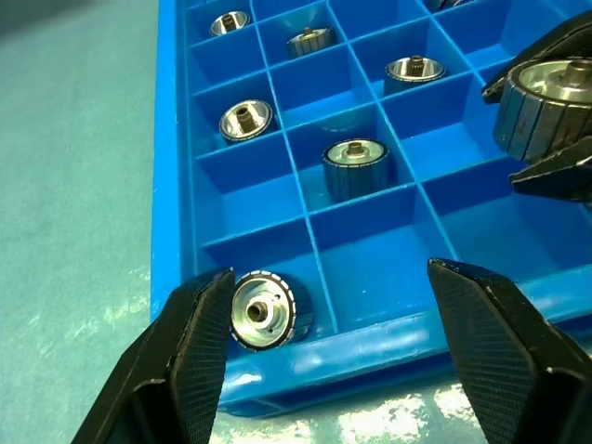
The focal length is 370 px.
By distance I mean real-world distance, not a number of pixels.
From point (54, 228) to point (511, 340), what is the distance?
27.9 cm

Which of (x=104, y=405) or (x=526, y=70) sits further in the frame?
(x=526, y=70)

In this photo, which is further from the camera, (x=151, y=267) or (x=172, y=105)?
(x=172, y=105)

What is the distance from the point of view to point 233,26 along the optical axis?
0.933 feet

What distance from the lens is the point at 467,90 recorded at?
0.195 metres

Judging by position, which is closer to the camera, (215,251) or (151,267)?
(151,267)

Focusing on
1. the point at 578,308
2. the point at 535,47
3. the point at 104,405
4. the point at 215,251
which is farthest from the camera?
the point at 215,251

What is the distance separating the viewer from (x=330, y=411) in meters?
0.154

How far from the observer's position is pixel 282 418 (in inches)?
6.19

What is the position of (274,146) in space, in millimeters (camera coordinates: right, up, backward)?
(-12, 41, -200)

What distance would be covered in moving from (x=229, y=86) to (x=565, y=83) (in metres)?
0.177

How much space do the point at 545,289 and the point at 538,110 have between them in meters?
0.053

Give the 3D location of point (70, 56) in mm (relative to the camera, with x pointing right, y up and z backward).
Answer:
(-234, 172, -376)

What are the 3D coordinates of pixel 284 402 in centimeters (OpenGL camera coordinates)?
(-0.4, -6.9, -13.9)

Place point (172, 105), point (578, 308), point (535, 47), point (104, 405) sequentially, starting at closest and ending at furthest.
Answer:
point (104, 405) → point (578, 308) → point (535, 47) → point (172, 105)

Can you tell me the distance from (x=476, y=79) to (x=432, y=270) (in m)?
0.130

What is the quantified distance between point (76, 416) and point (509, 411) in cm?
19.7

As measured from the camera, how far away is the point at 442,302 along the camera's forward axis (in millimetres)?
102

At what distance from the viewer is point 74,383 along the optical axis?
0.622 feet

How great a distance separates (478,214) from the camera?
18.0cm

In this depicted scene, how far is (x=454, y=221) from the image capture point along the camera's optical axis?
0.181m

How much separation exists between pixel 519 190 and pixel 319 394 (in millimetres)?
102

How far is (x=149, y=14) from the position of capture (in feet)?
1.261
